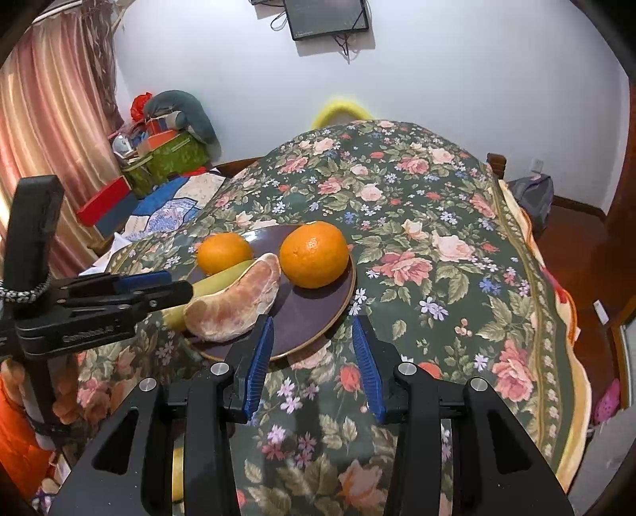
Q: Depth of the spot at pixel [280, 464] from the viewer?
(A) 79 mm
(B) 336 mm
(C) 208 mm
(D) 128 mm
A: (D) 128 mm
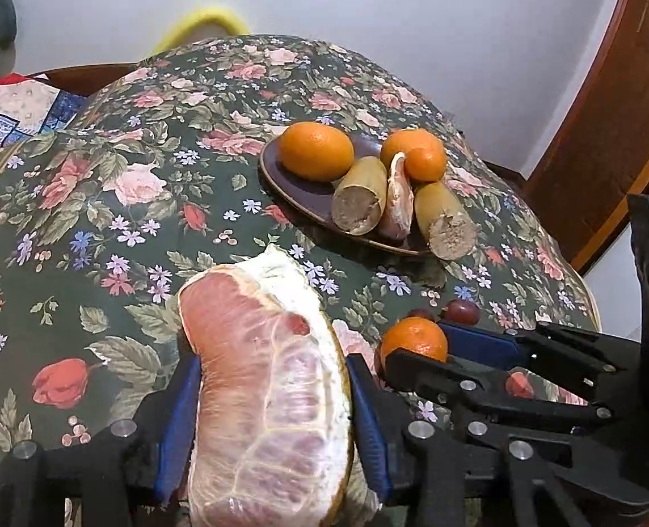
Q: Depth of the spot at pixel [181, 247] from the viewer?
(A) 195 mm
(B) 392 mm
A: (A) 195 mm
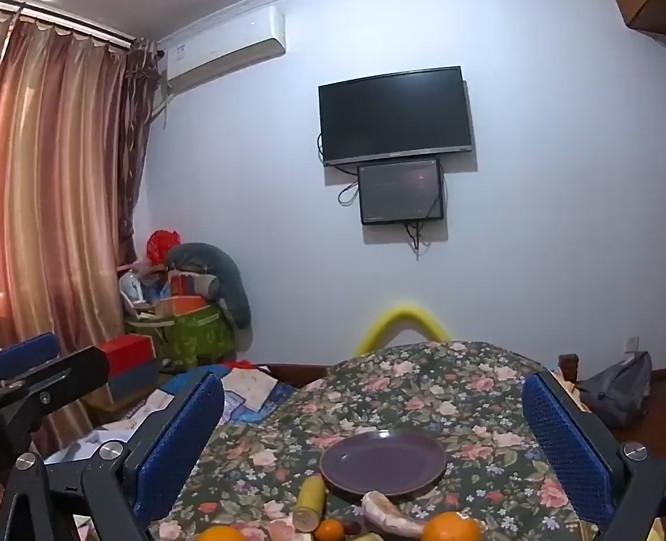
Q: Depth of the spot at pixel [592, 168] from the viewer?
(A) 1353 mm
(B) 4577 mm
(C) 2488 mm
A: (A) 1353 mm
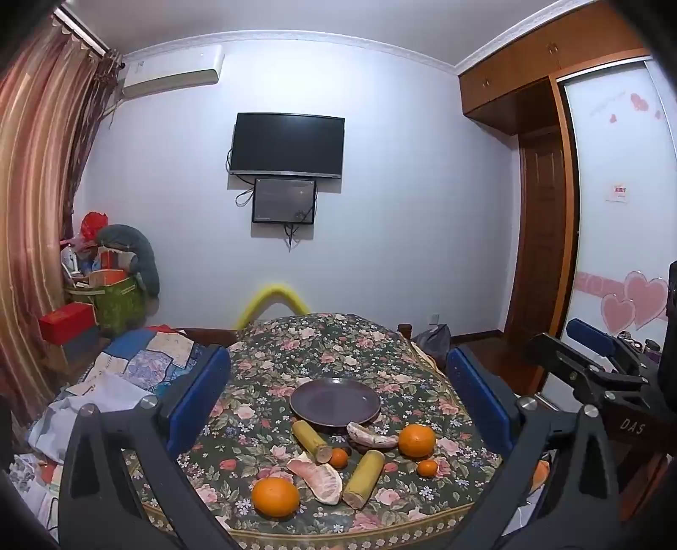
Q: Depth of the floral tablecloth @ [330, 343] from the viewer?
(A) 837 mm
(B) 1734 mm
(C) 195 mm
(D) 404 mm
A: (A) 837 mm
